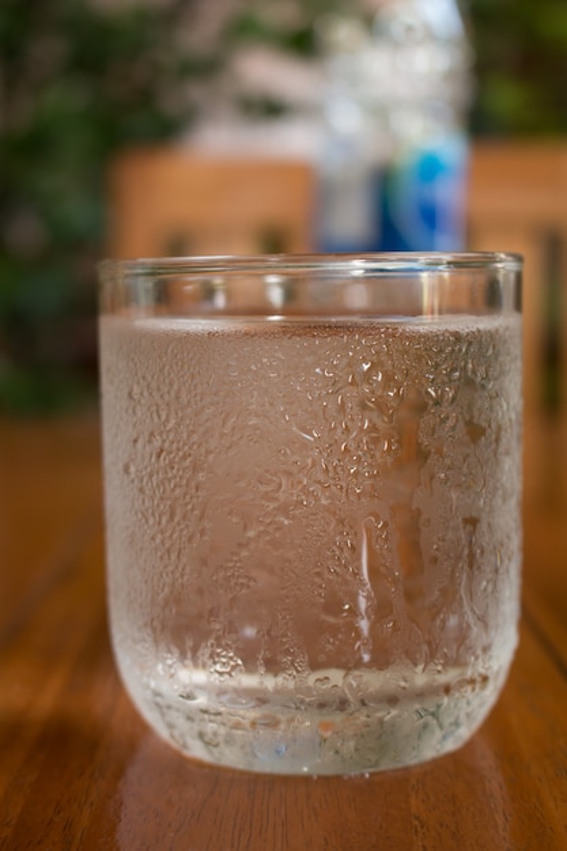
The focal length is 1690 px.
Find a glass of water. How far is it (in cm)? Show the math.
Position in the image: (313, 503)
Opposite edges: (309, 258), (317, 772)
Size in pixels = sqrt((317 - 309)^2 + (772 - 258)^2) = 514 px
Actual size ≈ 9.3 cm
Distance from the camera = focal length * actual size / size in pixels = 1690 * 9.3 / 514 = 30.6 cm
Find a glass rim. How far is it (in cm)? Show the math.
Position in the image: (318, 264)
Opposite edges: (98, 264), (522, 260)
Size in pixels = sqrt((522 - 98)^2 + (264 - 260)^2) = 424 px
Actual size ≈ 7.6 cm
Distance from the camera = focal length * actual size / size in pixels = 1690 * 7.6 / 424 = 30.3 cm
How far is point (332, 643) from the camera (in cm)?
30.3
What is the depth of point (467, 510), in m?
0.311
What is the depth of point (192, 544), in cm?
30.7
